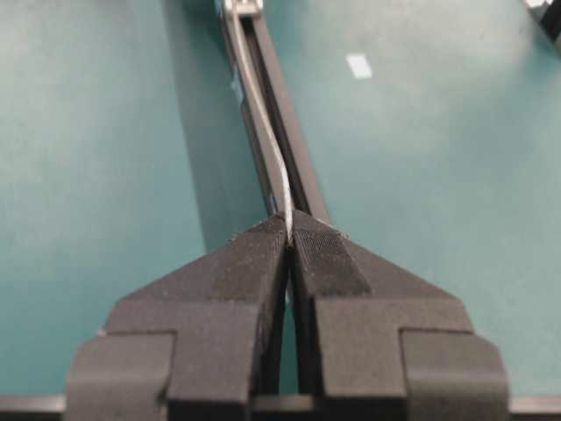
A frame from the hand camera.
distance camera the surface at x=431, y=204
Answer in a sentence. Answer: Seen from the camera, the surface at x=431, y=204 lies at a depth of 10.8 inches.
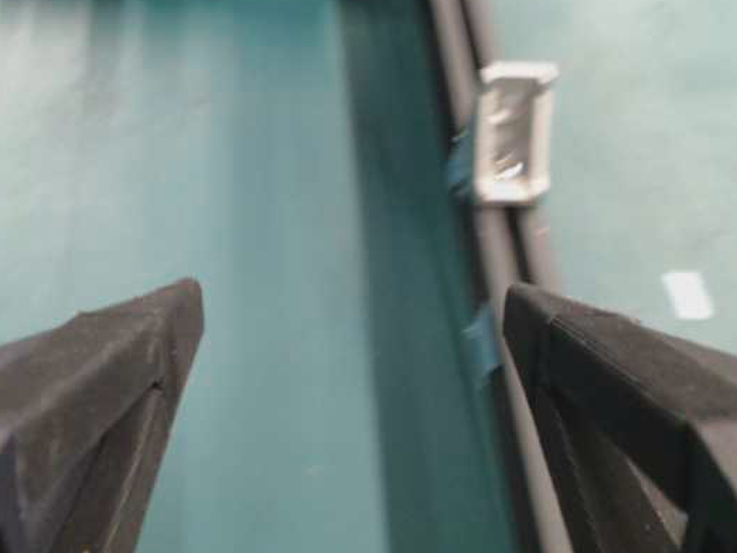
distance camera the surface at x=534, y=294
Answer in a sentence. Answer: Seen from the camera, the surface at x=534, y=294 lies at a depth of 6.1 inches.
